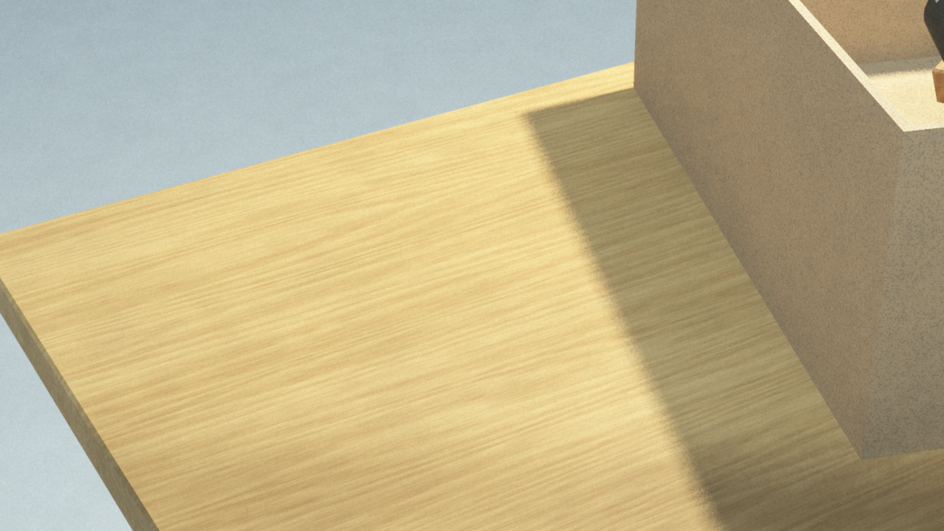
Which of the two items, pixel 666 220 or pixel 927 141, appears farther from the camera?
pixel 666 220

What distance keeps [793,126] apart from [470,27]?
1999mm

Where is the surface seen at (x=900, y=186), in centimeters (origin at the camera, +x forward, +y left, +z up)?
(70.7, -17.8, 3.3)

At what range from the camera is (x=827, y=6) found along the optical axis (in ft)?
3.633

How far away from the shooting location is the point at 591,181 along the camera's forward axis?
1.011m

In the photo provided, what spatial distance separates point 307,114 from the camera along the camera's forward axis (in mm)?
2531

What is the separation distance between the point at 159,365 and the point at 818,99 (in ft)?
1.147

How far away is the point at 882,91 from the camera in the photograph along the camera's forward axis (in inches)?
43.29

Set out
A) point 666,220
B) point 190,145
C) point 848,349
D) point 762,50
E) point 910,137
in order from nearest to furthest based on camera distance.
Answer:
point 910,137 < point 848,349 < point 762,50 < point 666,220 < point 190,145

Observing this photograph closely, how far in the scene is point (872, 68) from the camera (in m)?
1.128

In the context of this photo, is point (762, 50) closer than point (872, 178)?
No

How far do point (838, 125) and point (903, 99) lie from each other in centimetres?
34.6

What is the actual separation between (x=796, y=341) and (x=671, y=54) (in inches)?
9.37

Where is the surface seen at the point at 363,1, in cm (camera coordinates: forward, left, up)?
(289.1, 18.4, 45.0)

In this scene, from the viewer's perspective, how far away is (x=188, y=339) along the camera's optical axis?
2.877 ft

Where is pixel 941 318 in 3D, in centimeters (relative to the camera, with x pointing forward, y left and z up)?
(74.8, -20.7, -2.3)

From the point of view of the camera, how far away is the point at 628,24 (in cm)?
278.7

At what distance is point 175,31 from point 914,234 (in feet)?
7.267

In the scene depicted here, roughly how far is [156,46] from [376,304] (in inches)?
76.29

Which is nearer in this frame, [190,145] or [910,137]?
[910,137]

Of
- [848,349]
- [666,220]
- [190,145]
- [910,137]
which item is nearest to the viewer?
[910,137]

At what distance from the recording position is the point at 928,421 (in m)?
0.779

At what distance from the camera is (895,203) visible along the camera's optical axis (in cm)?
71.1
